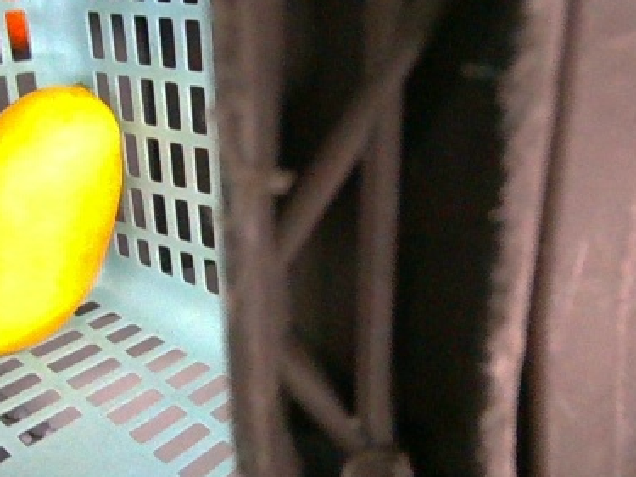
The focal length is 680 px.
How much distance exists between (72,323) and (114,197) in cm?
7.0

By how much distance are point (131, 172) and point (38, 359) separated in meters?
0.10

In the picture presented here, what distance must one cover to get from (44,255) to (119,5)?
0.366 feet

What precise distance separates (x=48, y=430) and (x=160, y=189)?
0.372ft

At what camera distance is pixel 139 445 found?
27.3cm

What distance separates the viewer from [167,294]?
1.129 feet

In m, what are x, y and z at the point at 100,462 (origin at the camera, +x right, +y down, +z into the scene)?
(-0.082, 0.085, 0.265)

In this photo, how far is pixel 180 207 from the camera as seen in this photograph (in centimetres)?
32.0

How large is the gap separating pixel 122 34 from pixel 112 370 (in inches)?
5.88

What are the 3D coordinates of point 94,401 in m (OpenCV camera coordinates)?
(-0.094, 0.069, 0.295)

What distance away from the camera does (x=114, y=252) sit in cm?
35.9

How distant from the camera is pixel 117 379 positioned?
30.7 cm

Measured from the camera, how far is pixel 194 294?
334mm

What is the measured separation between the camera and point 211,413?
0.29 m

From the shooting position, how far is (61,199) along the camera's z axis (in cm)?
29.2

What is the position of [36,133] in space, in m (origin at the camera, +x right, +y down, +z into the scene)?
(-0.114, -0.043, 0.284)

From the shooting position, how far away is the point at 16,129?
283 millimetres

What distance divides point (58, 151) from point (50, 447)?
118 mm
